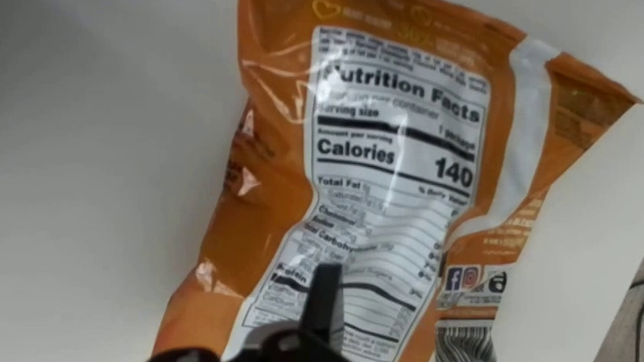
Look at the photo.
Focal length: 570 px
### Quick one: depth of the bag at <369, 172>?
15.7 centimeters

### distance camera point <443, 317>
20.4 centimeters

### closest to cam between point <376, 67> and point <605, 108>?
point <376, 67>

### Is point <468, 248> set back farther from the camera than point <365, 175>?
yes

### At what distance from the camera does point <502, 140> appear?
16.3 centimeters

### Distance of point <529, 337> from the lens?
23.9 centimeters

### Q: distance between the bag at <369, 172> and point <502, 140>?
4.1 centimeters

